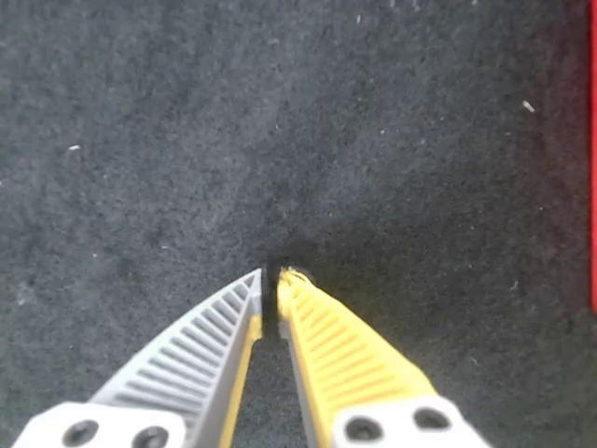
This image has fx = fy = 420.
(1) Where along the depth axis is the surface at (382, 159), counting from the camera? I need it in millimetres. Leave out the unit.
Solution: 116
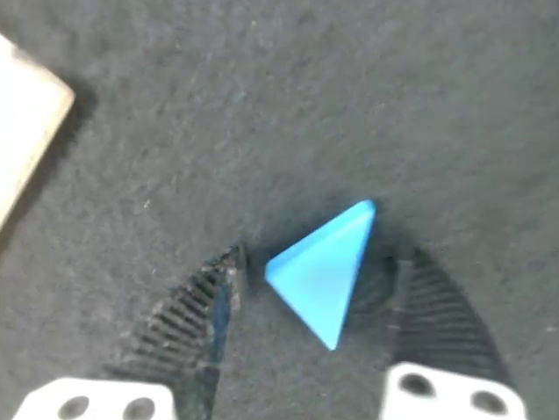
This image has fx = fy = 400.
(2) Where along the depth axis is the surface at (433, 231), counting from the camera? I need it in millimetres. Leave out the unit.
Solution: 116
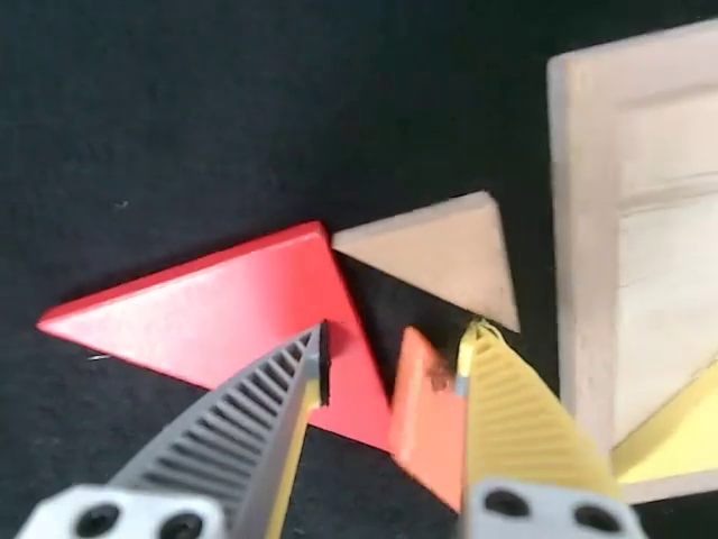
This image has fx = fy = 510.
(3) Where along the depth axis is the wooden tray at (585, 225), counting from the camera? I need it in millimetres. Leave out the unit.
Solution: 107
